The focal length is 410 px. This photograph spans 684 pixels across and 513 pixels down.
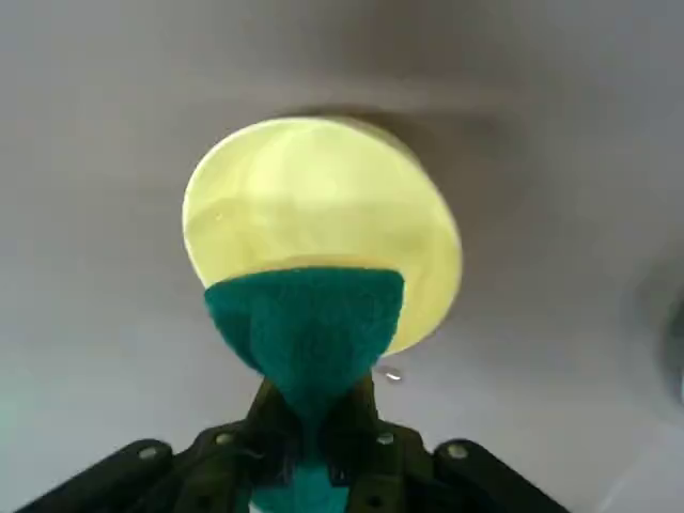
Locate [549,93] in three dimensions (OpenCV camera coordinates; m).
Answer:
(0.080, -0.065, 0.160)

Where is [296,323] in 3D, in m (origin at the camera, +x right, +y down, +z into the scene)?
(-0.014, 0.019, 0.123)

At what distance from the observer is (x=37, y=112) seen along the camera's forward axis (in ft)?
0.696

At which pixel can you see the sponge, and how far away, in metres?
(305,325), 0.123 metres

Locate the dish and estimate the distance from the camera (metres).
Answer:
(320, 203), 0.201 metres

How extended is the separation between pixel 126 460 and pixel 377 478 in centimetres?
5.7

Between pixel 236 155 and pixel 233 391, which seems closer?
pixel 236 155

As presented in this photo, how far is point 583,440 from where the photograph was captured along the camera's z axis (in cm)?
26.4

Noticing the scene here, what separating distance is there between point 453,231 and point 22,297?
314 millimetres

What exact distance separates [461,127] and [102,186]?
0.638 ft

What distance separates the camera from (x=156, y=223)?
0.780 feet

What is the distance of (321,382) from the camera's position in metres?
0.122

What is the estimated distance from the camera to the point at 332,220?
20.5 centimetres

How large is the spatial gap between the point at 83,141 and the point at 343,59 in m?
0.147

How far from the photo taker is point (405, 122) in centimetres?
17.8

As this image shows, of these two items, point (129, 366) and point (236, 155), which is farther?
point (129, 366)

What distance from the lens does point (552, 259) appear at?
0.199 meters

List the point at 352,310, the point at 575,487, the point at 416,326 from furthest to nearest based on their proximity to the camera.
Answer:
the point at 575,487 → the point at 416,326 → the point at 352,310

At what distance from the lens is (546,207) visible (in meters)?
0.186
